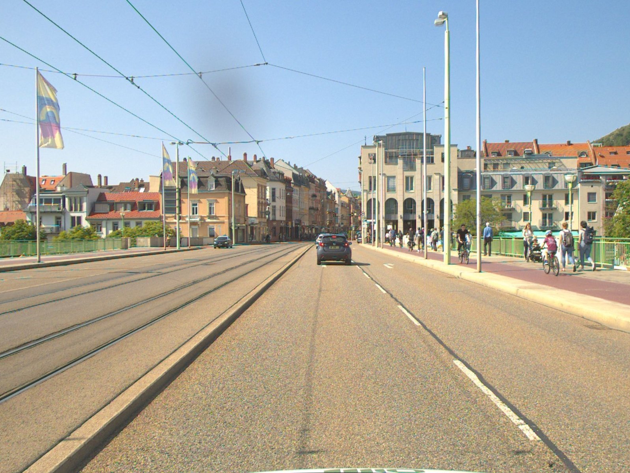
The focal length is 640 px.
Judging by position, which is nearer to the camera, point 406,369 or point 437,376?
point 437,376

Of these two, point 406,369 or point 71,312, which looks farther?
point 71,312

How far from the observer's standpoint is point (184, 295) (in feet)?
49.8

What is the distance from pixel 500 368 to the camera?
7.22 m

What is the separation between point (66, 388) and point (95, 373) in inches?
25.3

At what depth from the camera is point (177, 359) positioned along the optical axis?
7.28 meters

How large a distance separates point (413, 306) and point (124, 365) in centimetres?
756

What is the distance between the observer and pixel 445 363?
298 inches

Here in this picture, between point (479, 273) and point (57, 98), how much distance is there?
25140 mm

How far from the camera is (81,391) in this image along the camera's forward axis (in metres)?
5.88

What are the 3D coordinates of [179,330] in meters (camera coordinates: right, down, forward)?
(-1.98, 1.32, 9.42)

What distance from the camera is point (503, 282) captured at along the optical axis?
17.4 meters

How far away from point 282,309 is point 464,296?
517 centimetres

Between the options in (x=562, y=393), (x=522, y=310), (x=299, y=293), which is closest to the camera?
(x=562, y=393)

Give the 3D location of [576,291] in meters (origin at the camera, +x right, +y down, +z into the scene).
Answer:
(5.94, 1.20, 14.23)

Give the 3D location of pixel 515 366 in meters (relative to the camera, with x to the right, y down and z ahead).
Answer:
(2.33, 1.44, 7.30)

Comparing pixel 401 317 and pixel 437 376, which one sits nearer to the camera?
pixel 437 376

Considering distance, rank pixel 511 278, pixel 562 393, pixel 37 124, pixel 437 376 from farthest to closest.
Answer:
pixel 37 124, pixel 511 278, pixel 437 376, pixel 562 393

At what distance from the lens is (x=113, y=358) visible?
7418 mm

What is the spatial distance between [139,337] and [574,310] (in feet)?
27.3

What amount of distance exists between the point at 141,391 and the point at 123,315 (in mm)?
5918

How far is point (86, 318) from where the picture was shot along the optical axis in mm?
11099

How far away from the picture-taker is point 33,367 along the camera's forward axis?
7.09 meters
